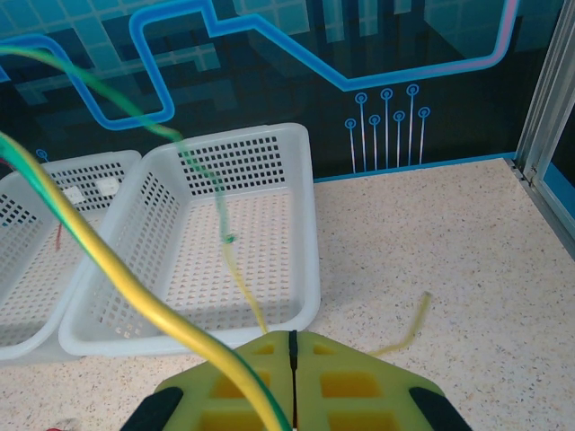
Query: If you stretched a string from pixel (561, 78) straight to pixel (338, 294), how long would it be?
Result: Approx. 0.404m
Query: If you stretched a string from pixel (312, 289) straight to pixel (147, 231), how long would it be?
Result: Approx. 0.289m
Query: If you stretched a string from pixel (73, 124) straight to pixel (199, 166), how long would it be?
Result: Approx. 0.207m
